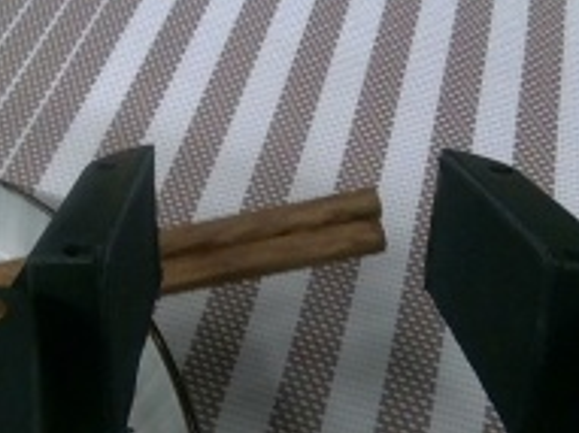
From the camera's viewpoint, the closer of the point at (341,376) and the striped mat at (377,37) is the point at (341,376).
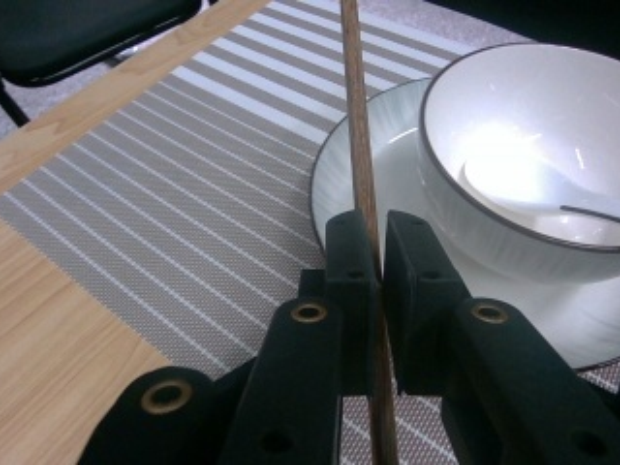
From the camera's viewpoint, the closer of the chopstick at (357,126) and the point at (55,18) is the chopstick at (357,126).
